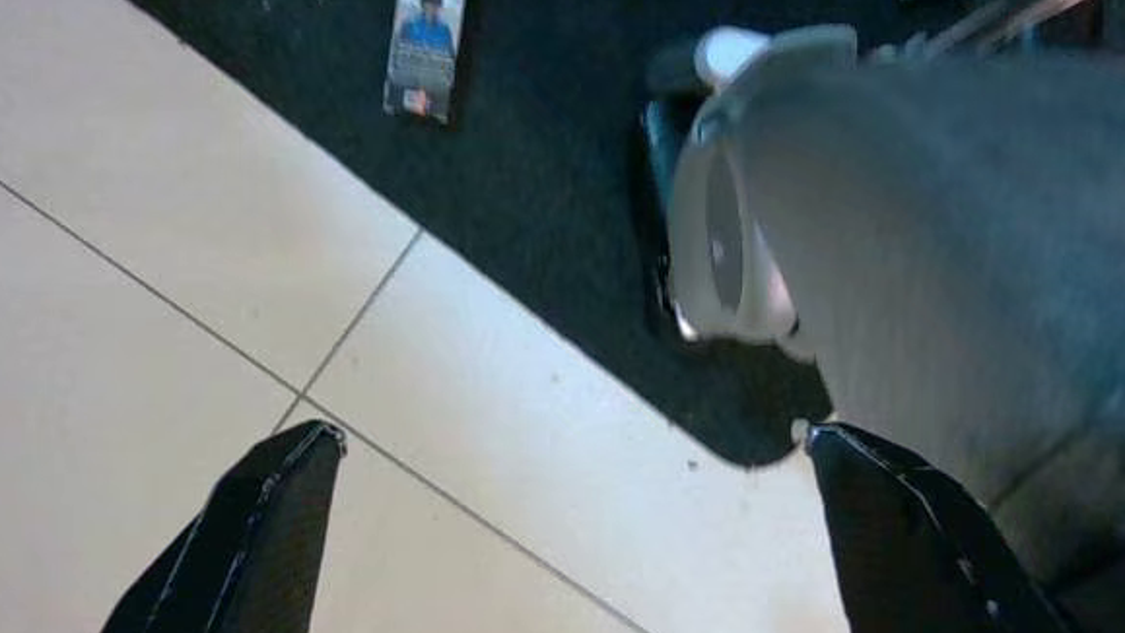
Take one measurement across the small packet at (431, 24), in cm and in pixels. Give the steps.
Actual span ≈ 5.2 cm
Opposite edges: (393, 19), (462, 28)
Apparent span = sqrt((462 - 393)^2 + (28 - 19)^2) = 70 px
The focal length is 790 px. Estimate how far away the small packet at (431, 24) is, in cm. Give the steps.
Distance = focal length * actual span / apparent span = 790 * 5.2 / 70 = 58.7 cm
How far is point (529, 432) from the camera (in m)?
0.689
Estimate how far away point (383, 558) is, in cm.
73.9
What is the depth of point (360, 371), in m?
0.678
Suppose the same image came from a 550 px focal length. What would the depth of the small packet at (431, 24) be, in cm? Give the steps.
Distance = focal length * actual span / apparent span = 550 * 5.2 / 70 = 40.9 cm
